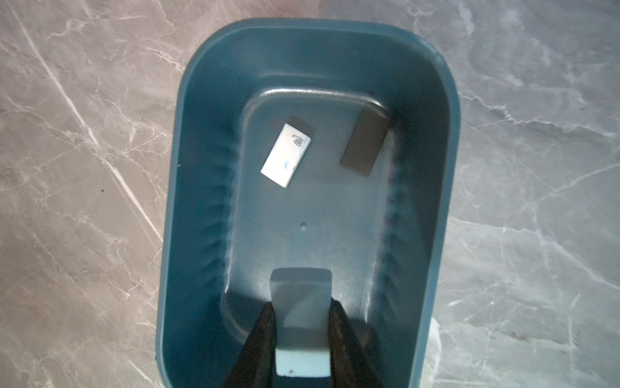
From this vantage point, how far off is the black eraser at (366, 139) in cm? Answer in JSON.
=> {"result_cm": 17.0}
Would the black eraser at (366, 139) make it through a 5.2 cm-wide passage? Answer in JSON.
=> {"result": true}
